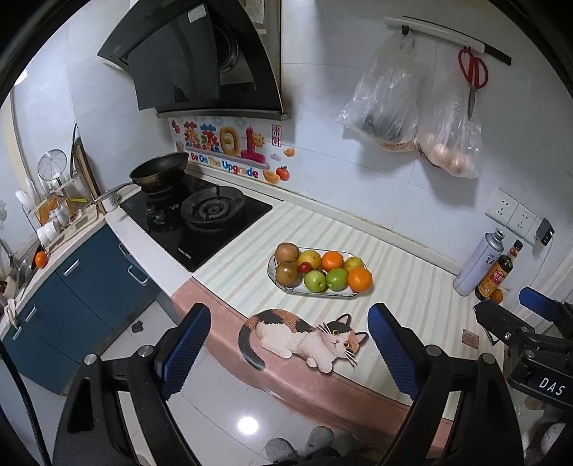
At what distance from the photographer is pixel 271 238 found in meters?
0.71

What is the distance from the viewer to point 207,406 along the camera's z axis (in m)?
0.89

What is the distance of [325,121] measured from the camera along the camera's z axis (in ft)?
1.92

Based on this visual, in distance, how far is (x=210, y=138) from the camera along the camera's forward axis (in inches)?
35.37

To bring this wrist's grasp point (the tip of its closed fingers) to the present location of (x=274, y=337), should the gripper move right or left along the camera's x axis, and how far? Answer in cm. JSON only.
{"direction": "left", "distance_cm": 3.1}

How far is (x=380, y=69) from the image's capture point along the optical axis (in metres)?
0.33

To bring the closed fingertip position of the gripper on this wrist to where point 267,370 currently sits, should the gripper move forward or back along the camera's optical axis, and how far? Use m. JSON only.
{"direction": "forward", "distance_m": 0.285}

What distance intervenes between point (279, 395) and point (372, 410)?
0.23 m

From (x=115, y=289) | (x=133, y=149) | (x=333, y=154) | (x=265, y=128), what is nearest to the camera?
(x=333, y=154)

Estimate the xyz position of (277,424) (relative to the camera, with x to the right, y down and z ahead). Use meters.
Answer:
(-0.054, 0.930, 0.851)

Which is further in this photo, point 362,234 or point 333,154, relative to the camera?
point 362,234

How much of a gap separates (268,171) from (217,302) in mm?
543

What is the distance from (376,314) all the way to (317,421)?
57.7 cm

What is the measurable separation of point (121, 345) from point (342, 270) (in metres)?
1.51

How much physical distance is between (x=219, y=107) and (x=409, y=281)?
0.86 m

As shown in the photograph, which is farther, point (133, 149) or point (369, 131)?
point (133, 149)

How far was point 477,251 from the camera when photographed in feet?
1.52

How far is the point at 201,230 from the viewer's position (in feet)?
2.37

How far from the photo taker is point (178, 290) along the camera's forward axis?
55.3 cm

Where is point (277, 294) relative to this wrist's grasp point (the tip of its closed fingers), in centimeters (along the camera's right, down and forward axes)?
(-2.8, 9.7, 42.9)

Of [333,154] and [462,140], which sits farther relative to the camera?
[333,154]

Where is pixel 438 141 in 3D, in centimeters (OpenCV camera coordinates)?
(33.1, -22.5, 36.0)

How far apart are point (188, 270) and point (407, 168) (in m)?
0.70

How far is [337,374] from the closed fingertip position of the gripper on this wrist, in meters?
0.39

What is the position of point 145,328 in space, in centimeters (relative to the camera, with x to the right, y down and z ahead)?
(-97.4, 57.9, 118.6)

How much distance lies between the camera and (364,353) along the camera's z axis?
1.446ft

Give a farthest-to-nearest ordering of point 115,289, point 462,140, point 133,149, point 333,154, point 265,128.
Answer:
point 115,289 → point 133,149 → point 265,128 → point 333,154 → point 462,140
